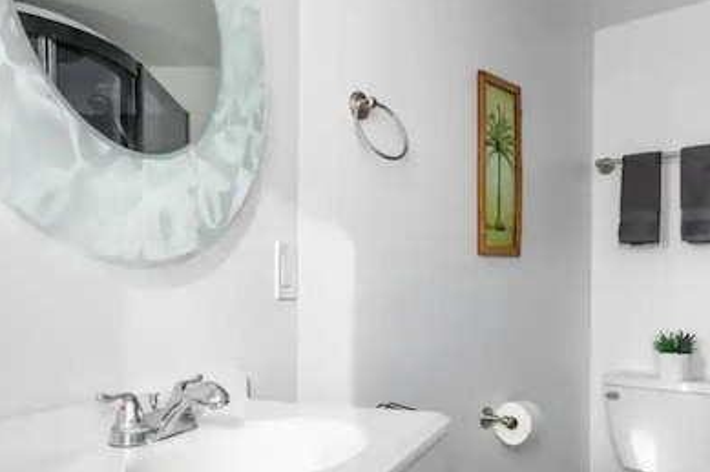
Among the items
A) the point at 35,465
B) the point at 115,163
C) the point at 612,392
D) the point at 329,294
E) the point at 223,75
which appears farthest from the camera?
the point at 612,392

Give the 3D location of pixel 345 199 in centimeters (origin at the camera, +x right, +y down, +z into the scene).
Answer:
(-2, -8, 148)

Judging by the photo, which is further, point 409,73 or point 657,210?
point 657,210

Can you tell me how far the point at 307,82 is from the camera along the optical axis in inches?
58.3

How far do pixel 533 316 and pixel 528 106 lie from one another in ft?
2.40

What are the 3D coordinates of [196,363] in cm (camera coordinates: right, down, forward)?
(-29, 24, 111)

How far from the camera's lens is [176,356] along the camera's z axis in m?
1.07

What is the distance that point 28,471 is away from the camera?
740 mm

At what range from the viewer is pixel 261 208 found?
4.31 ft

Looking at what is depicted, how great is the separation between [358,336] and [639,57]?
1.75m

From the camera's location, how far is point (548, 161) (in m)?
2.21

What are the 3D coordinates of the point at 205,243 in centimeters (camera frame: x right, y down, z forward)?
(-27, 2, 113)

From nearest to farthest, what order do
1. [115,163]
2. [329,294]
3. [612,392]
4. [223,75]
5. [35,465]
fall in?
[35,465]
[115,163]
[223,75]
[329,294]
[612,392]

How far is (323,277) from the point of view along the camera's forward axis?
1440mm

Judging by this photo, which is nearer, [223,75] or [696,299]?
[223,75]

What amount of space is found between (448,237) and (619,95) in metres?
1.19

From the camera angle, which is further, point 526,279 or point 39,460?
point 526,279

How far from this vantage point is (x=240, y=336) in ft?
4.03

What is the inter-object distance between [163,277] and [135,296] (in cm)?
7

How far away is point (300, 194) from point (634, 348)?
1570mm

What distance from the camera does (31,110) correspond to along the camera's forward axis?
33.8 inches

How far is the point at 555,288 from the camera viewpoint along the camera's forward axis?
220 cm

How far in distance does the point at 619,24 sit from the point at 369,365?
184 centimetres
